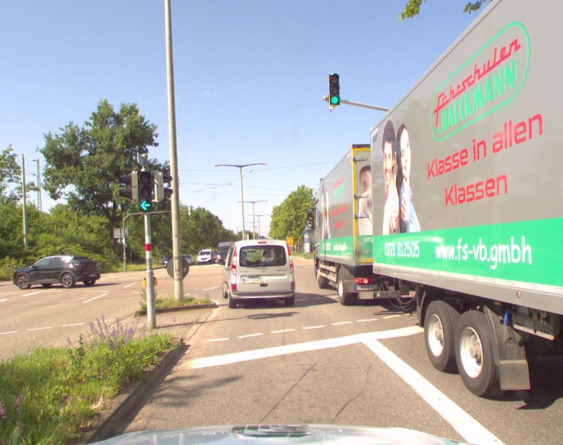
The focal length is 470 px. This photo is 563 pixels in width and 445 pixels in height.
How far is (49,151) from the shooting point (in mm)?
56046

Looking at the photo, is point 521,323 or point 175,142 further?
point 175,142

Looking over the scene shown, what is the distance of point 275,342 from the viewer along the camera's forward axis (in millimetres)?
7567

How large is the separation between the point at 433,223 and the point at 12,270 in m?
35.0

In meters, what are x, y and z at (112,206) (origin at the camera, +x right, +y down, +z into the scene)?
(-22.29, -2.04, 61.38)

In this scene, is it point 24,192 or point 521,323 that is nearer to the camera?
point 521,323

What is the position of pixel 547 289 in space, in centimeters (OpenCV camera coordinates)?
(194, 49, 350)

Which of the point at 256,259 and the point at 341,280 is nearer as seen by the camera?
the point at 256,259

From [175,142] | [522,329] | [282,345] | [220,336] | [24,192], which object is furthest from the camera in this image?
[24,192]

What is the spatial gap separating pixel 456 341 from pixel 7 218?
4544cm

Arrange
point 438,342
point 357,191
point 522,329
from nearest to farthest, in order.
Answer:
point 522,329, point 438,342, point 357,191

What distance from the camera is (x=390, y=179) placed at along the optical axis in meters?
7.50

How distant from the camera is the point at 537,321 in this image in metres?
3.90

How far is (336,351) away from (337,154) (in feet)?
15.9

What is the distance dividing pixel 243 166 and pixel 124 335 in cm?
4342

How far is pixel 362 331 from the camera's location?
329 inches

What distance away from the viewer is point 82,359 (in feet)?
18.0

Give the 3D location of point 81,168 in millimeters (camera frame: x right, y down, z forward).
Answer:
(-25499, -6660, 59223)

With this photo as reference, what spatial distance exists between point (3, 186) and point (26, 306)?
1307 inches

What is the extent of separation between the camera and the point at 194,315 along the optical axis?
36.1ft

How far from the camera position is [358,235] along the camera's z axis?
402 inches

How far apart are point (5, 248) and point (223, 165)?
2162cm

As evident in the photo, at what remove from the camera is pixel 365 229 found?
1026 centimetres
